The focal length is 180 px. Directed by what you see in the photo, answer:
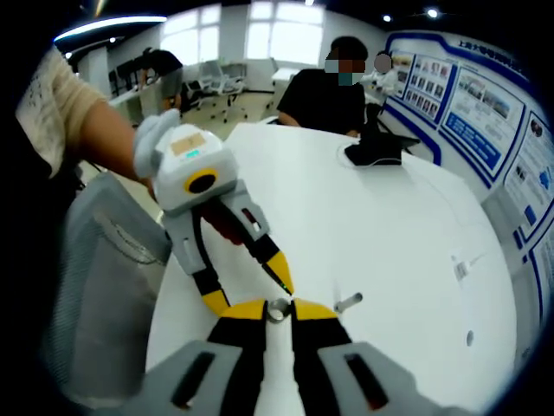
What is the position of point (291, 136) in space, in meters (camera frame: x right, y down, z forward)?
(0.035, -0.238, 0.524)

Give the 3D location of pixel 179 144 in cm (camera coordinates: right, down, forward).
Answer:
(-7.7, -5.3, 11.7)

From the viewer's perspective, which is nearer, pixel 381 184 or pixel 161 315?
pixel 161 315

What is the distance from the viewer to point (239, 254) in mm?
261

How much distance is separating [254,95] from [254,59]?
979 mm

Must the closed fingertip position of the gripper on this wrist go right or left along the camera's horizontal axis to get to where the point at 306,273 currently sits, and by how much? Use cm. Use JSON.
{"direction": "right", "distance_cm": 3.5}

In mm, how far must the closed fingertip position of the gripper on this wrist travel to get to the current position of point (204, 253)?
89

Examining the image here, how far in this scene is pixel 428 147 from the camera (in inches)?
76.27

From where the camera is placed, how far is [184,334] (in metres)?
0.173

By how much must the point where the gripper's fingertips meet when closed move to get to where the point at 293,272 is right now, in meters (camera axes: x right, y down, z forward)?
(0.015, 0.022, 0.126)

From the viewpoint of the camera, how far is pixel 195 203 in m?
0.153

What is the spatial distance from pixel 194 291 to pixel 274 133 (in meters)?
0.482

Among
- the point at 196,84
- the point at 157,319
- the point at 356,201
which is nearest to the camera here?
the point at 157,319

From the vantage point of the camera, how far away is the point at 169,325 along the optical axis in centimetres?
17.6

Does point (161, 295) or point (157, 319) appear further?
point (161, 295)

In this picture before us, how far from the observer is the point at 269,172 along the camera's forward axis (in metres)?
0.394

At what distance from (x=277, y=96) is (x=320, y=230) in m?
2.502

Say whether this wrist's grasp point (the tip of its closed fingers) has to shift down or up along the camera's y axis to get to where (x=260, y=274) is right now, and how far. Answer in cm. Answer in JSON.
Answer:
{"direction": "down", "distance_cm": 2.2}

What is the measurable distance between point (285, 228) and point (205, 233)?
0.131 metres

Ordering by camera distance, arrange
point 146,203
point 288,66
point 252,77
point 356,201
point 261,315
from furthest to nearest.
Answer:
point 252,77, point 288,66, point 146,203, point 356,201, point 261,315

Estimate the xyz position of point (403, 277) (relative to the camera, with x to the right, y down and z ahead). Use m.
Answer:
(0.217, 0.112, 0.252)

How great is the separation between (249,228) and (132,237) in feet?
0.630

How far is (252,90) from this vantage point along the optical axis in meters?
3.776

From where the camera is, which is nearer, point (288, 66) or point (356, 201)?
point (356, 201)

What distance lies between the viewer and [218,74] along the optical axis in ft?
5.987

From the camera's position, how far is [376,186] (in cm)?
40.7

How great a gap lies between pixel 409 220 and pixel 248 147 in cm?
44.2
